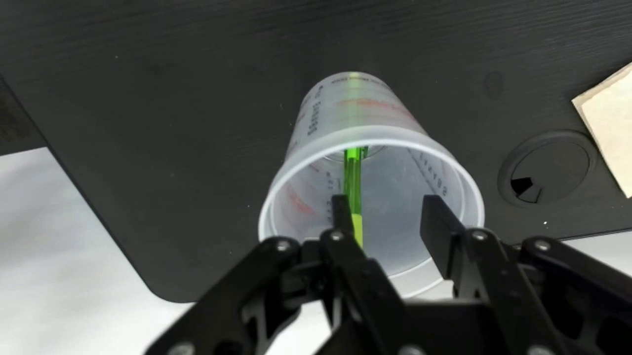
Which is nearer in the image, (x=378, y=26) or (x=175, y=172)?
(x=378, y=26)

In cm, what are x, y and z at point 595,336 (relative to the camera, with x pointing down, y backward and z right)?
(4.4, -10.2, 7.8)

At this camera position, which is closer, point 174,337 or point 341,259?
point 174,337

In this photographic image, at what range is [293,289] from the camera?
0.12 meters

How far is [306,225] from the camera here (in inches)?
7.10

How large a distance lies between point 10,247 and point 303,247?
0.78m

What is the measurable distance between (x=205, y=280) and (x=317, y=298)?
0.756 ft

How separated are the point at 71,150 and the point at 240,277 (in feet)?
0.69

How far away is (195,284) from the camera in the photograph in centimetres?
32.8

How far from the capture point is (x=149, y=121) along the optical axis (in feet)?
0.78

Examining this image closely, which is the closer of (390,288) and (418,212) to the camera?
(390,288)

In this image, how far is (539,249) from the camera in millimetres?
117

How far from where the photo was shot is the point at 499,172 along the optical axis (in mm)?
267

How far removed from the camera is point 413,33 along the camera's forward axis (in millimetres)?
210

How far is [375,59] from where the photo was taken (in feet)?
0.71

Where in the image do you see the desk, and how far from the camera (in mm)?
(173, 147), 248 mm

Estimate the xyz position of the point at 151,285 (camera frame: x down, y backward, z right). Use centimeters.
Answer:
(9.6, -32.7, -15.1)

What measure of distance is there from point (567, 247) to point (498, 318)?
0.179 feet

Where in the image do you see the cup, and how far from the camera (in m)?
[387, 115], 0.147 m
